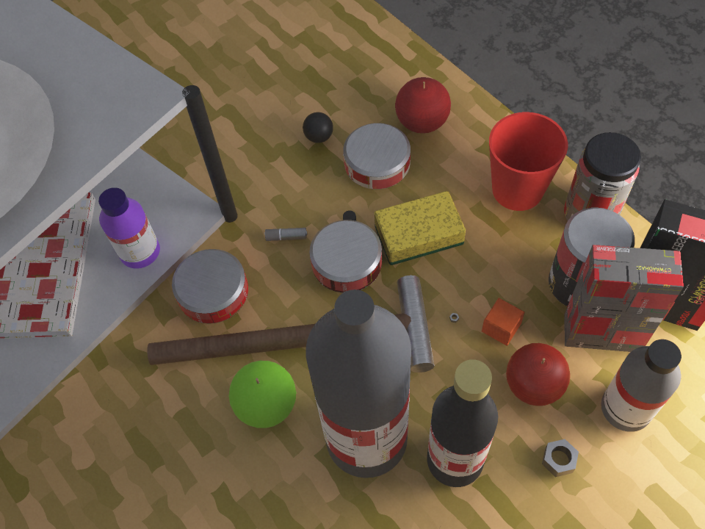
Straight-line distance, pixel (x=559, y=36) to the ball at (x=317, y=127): 1233 millimetres.
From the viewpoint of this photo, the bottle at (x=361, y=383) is 655 millimetres away.
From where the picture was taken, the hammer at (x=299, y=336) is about 924 millimetres away.
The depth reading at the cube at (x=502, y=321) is 912 millimetres.
